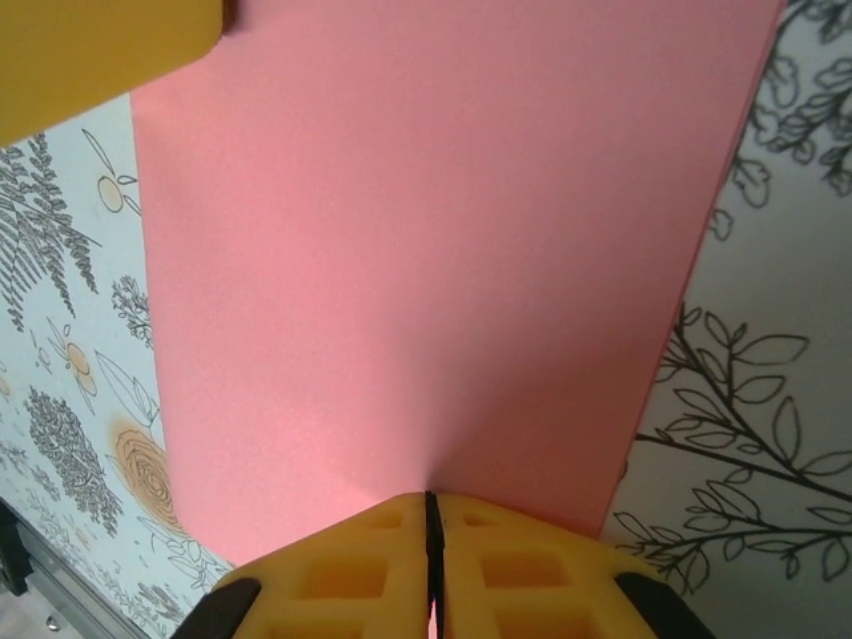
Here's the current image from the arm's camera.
**Question:** From the gripper's perspective, how far above or below its aim is the pink sheet at <427, 212> in centimeters? Answer in JSON. Positive means down.
**Answer:** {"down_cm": -5.5}

